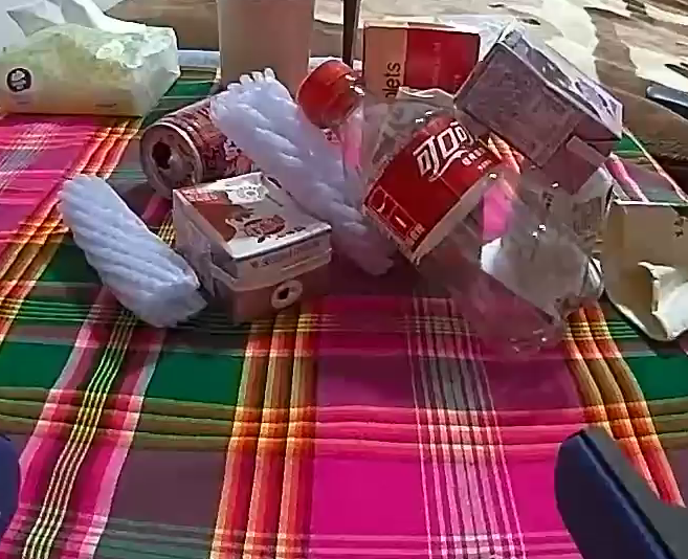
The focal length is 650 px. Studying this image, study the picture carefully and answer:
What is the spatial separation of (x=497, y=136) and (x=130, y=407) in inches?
7.41

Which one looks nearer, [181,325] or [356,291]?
[181,325]

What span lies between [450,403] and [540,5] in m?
1.198

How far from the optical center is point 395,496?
20.8 cm

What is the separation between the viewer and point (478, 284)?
0.258 meters

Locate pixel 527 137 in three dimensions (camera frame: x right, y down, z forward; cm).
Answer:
(7.9, -6.0, 26.5)

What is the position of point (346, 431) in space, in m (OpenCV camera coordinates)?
(0.001, 0.055, 0.230)

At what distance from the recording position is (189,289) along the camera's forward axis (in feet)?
0.847

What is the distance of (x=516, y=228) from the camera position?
0.249 metres

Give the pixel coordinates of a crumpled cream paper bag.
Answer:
[678, 267]

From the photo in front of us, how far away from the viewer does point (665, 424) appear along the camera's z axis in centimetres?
23.8

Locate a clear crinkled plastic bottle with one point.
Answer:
(431, 178)

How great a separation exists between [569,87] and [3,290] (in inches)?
10.87

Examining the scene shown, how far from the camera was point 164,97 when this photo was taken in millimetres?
495

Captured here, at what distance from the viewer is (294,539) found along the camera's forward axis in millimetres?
190

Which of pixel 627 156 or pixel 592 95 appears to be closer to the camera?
pixel 592 95

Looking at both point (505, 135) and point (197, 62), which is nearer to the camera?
point (505, 135)

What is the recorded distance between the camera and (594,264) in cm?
30.7

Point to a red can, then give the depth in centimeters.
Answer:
[191,147], 33.9 centimeters
